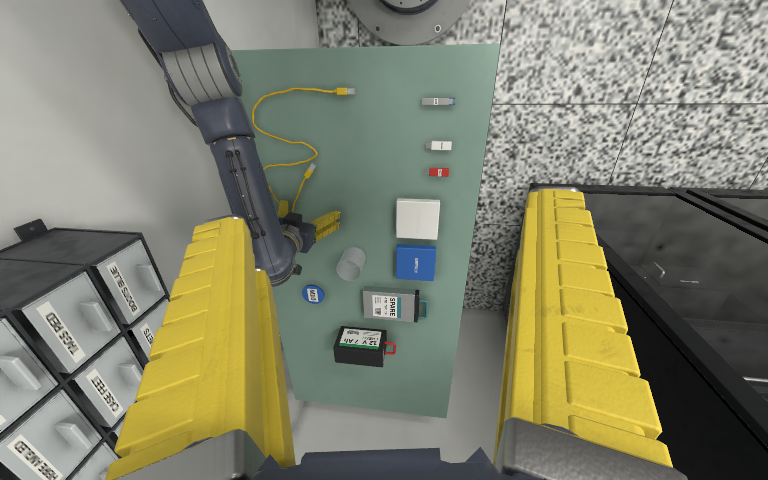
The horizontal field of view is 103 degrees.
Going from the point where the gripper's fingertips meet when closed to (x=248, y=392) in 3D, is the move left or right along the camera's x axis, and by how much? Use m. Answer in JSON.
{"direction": "left", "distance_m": 0.031}

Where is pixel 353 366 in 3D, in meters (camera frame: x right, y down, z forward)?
(-0.108, 0.449, 1.087)

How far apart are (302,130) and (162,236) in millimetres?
365

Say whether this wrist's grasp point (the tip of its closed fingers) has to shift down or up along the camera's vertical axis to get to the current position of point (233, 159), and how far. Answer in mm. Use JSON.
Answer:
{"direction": "up", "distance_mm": 141}

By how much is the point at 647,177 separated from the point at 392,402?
1541 millimetres

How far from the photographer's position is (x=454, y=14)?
3.976 ft

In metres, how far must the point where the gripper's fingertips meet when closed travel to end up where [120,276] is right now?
0.403

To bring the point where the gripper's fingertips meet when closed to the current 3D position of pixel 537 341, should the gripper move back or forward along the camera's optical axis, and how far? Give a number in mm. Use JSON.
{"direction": "back", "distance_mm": 78}

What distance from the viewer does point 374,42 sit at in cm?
133.3

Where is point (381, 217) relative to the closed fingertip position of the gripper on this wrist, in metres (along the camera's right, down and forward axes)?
(-0.008, -0.058, 0.644)

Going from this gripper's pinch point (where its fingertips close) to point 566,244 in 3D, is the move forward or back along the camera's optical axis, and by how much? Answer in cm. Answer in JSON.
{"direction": "back", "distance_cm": 5.3}

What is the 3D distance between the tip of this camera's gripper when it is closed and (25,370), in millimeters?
366

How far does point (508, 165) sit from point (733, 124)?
0.903 meters

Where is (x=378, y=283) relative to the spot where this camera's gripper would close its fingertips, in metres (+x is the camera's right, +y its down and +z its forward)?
(-0.017, 0.127, 0.748)

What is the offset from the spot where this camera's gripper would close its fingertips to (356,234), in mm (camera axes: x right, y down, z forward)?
(-75, -15, 679)

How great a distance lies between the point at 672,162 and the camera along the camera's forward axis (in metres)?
1.399

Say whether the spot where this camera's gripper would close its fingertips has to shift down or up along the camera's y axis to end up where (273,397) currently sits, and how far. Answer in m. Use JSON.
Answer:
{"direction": "down", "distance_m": 0.049}

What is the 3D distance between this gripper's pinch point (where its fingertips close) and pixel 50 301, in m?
0.379

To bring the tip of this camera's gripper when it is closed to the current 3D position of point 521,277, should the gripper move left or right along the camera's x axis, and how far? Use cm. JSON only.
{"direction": "right", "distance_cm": 3.8}

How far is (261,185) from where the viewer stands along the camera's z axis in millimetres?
562
